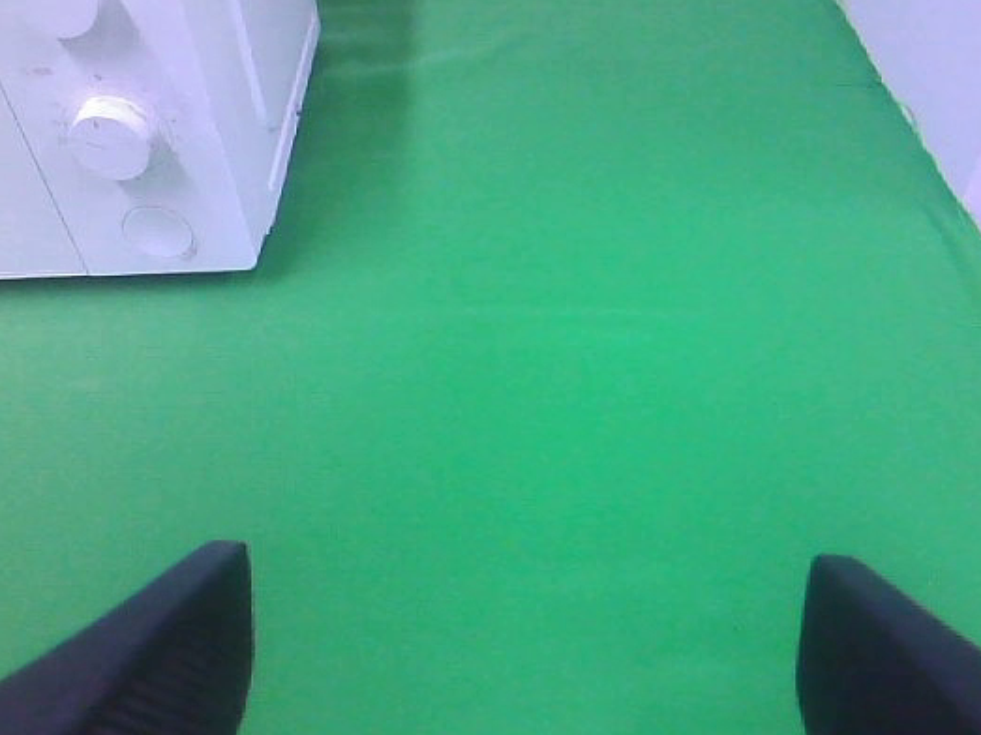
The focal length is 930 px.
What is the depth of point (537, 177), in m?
0.600
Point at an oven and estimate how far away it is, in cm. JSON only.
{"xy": [218, 68], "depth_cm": 46.7}
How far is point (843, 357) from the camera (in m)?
0.487
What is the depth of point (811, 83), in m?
0.671
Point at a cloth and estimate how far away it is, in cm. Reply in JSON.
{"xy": [574, 368], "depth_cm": 48.2}
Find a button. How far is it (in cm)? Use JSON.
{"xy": [158, 233], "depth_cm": 50.1}
